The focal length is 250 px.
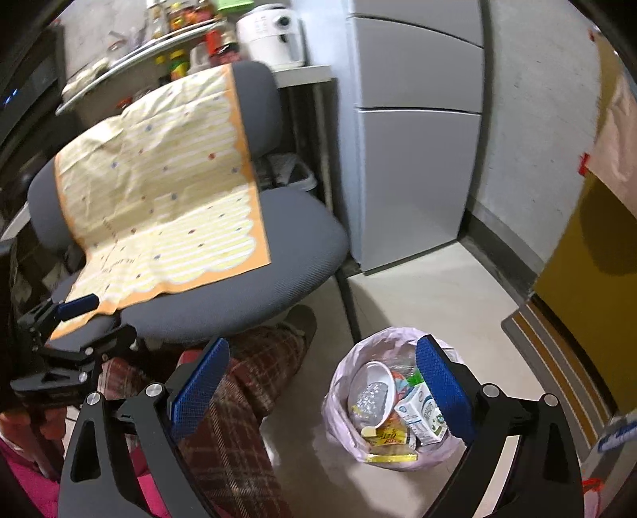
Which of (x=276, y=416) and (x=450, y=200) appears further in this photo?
(x=450, y=200)

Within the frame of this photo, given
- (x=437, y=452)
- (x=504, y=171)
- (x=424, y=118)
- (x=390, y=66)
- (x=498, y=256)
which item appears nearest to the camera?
(x=437, y=452)

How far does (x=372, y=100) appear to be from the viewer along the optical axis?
1.643 ft

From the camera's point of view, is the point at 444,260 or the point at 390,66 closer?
the point at 390,66

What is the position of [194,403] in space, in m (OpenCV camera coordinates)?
(-0.048, 0.050, 0.075)

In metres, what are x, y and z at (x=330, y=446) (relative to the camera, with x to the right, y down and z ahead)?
(0.025, 0.475, 0.545)

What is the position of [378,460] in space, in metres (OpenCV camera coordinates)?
(0.085, 0.282, 0.282)

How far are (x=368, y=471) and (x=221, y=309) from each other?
1.880 ft

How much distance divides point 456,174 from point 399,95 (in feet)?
1.287

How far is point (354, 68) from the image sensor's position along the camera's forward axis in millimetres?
444

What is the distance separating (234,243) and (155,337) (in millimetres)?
208

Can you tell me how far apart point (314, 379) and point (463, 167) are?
89.0cm

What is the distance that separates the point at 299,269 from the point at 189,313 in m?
0.172

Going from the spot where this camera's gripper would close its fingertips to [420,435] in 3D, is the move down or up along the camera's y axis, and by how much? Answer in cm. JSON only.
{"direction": "down", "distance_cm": 24.9}

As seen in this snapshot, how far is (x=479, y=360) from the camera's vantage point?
2.133 feet

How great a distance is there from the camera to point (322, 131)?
66.1cm

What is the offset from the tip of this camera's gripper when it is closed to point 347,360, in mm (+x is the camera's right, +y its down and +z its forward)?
(47, 126, 298)

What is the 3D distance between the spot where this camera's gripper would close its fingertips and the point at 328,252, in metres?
0.246

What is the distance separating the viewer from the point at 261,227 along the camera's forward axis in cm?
43.3

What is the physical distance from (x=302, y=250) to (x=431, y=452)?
0.397 meters

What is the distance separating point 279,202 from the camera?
0.492 metres

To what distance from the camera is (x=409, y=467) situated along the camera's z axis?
277mm

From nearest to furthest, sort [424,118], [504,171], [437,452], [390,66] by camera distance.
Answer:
1. [437,452]
2. [390,66]
3. [424,118]
4. [504,171]

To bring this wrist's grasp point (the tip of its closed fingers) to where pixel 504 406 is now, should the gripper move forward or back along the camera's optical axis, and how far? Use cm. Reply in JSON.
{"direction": "back", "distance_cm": 7.3}

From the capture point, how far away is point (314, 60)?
59.6cm

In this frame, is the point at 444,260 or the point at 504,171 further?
the point at 444,260

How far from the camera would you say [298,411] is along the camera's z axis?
2.032ft
